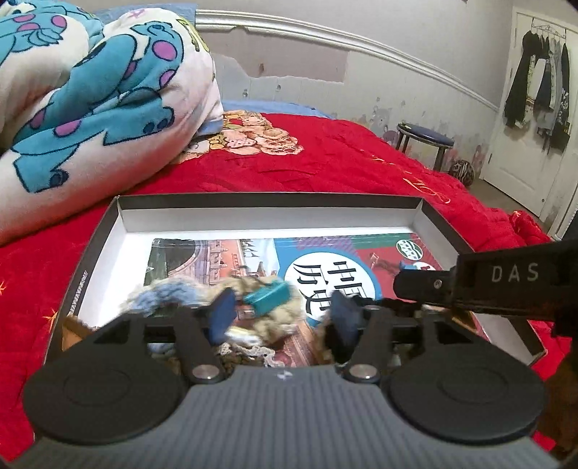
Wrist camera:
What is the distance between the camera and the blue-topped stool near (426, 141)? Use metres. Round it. 1.05 m
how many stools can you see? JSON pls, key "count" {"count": 1}
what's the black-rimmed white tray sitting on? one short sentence The tray is sitting on a red bedspread.
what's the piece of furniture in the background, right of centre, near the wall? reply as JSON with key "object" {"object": "stool"}
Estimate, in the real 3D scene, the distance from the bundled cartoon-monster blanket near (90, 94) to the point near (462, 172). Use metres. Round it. 2.32 m
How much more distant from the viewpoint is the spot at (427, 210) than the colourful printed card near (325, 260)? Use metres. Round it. 0.04 m
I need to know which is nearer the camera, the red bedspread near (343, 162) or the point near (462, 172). The red bedspread
